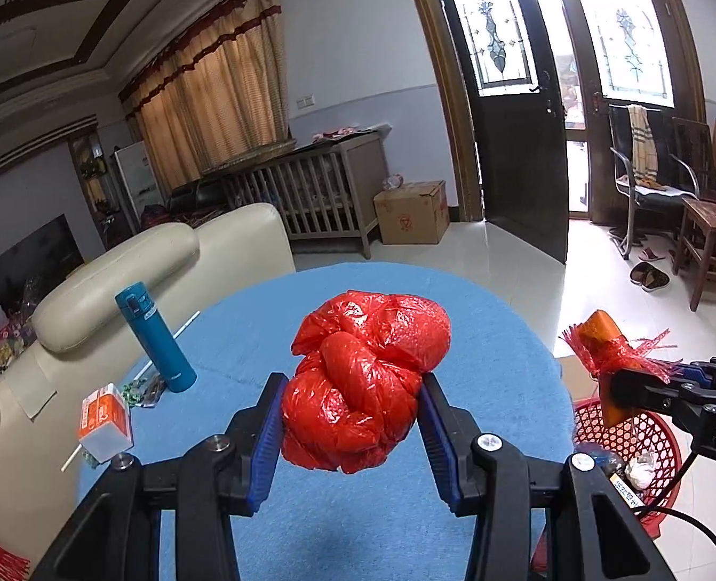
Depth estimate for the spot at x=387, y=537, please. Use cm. It's 27.4 centimeters away.
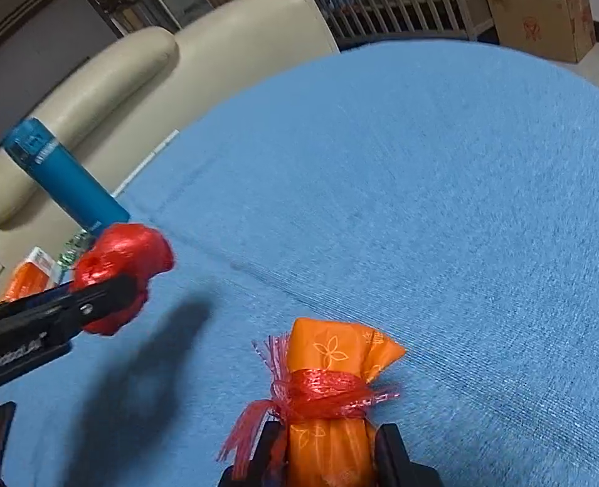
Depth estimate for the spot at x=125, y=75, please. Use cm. It's 67.8 centimeters away.
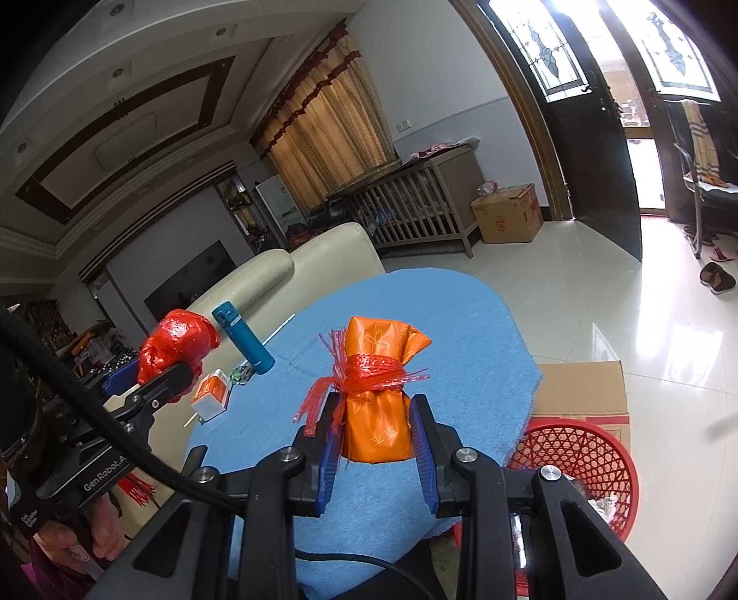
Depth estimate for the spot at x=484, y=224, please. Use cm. It's 213.0 centimeters away.
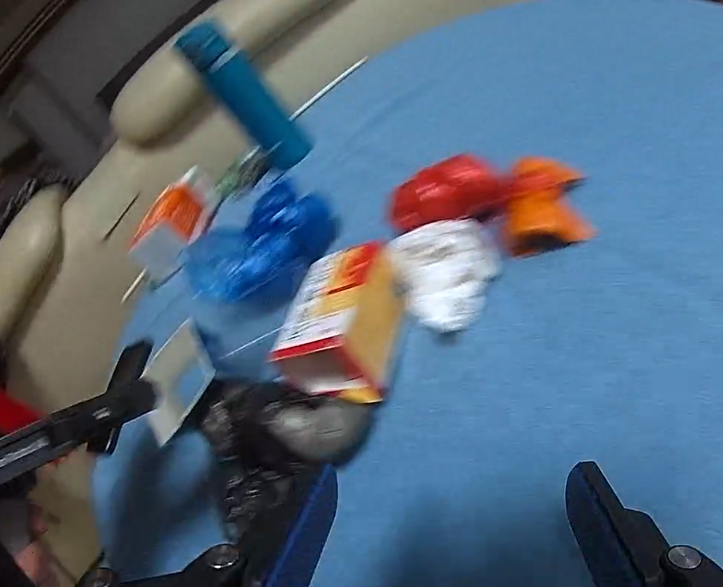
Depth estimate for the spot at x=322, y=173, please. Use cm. It's 49.7 centimeters away.
